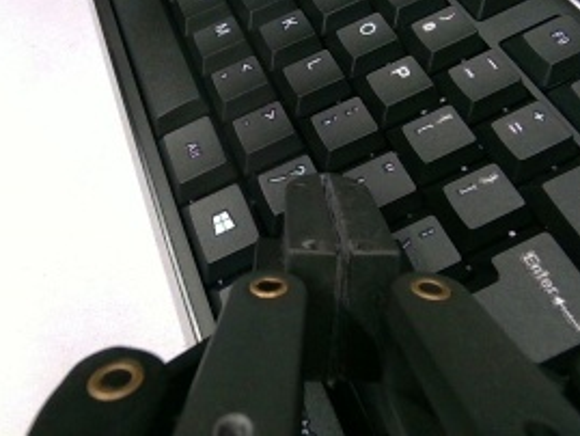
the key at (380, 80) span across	0.017 m
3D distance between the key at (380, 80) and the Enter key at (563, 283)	0.065 m
